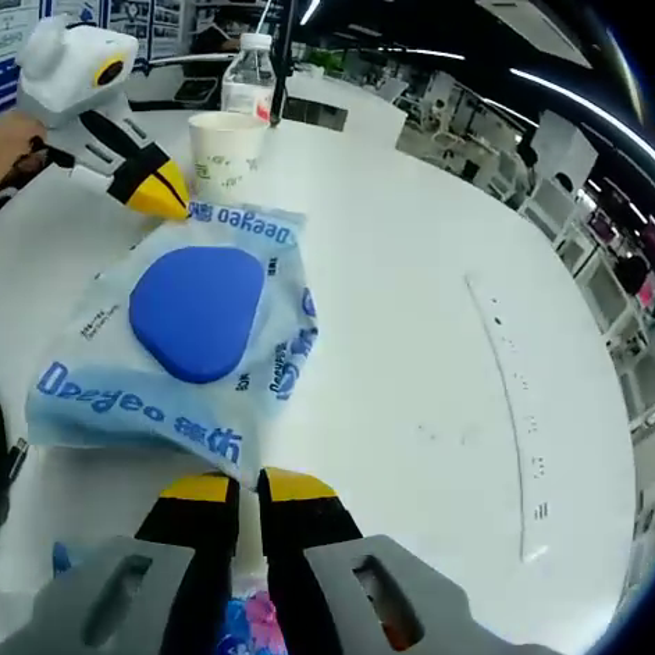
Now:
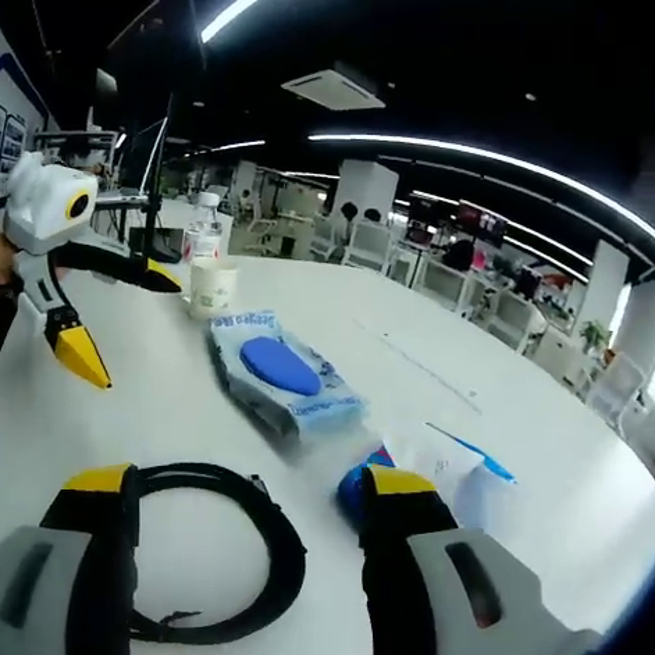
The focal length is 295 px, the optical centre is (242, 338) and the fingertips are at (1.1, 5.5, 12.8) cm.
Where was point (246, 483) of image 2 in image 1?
[3, 437]
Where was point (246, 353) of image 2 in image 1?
[159, 264]
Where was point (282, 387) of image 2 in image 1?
[141, 339]
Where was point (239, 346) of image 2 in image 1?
[166, 251]
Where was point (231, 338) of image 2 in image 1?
[169, 237]
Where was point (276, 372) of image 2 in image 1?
[162, 310]
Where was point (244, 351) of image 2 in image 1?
[163, 259]
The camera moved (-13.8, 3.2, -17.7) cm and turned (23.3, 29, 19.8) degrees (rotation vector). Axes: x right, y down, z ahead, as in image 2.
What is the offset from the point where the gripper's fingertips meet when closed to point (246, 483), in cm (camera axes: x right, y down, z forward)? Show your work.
Same point in image 1: (3, 437)
Lens distortion: too large to triangulate
Depth ≈ 18.5 cm
Right of the camera ≈ 0.3 cm
Down from the camera ≈ 10.0 cm
Offset = (right, down, depth) − fingertips = (0.3, 10.0, 18.5) − (1.1, 5.5, 12.8) = (-0.8, 4.5, 5.7) cm
Is that point where the fingertips would close? no
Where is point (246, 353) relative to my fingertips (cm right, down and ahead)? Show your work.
Same point in image 1: (159, 264)
Lens distortion: small
With the camera's turn undone = (159, 264) rotated by (-23.3, -29, -19.8) degrees = (-56, 460)
Disparity in x = -56 − 246 = -302 px
Pixels from centre = -56 − 242 = -298 px
Depth = (focal length × move right − pixels from centre × move ahead) / disparity = (295 × (-13.8) − (-298) × (-17.7)) / (-302) = (-4071 − 5274.6) / (-302) = -9345.6 / (-302) = 30.9 cm
Right of the camera = (x − centre x) × depth / focal length = (246 − 242) × 30.9 / 295 = 0.4 cm
Down from the camera = (y − centre y) × depth / focal length = (353 − 338) × 30.9 / 295 = 1.6 cm
Offset = (right, down, depth) − fingertips = (0.4, 1.6, 30.9) − (1.1, 5.5, 12.8) = (-0.7, -3.9, 18.1) cm
Is that point where the fingertips would close? no
